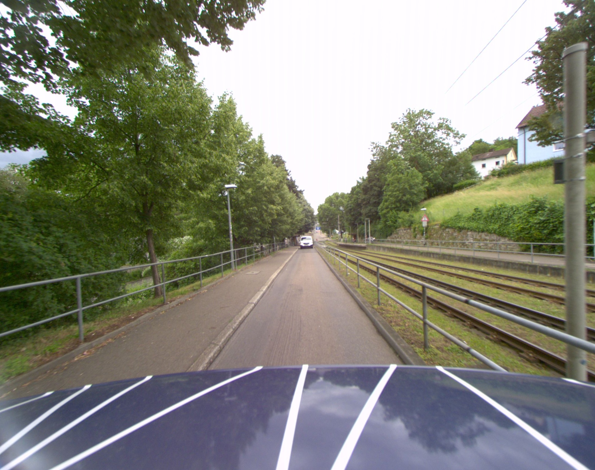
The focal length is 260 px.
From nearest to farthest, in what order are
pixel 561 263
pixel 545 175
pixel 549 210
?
pixel 561 263, pixel 549 210, pixel 545 175

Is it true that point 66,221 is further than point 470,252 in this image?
No

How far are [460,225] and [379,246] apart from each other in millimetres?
14511

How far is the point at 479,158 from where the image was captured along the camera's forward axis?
5687 cm

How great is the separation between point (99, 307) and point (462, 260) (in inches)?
692

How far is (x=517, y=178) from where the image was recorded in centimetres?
2714

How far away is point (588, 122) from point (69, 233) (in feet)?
24.2

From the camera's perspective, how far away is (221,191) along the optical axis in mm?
13879

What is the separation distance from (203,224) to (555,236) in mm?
17429

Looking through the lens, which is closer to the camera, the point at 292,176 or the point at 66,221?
the point at 66,221

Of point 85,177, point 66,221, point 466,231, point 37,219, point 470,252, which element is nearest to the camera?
point 37,219

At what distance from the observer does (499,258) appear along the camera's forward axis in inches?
500

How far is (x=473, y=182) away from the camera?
1568 inches

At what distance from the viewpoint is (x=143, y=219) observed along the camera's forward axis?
7477 mm

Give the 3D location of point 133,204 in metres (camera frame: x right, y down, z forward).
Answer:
(-3.75, -0.70, 6.13)

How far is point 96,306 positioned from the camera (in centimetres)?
481

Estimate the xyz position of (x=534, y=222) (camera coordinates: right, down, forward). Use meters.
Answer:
(12.68, -0.68, 13.44)

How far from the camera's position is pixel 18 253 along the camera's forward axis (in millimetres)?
3765

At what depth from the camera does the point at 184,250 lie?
17366mm

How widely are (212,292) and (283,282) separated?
9.64ft

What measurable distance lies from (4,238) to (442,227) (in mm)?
27071

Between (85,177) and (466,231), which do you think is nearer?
(85,177)

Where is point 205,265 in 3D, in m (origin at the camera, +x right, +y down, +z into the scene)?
(-5.57, 1.88, 16.07)
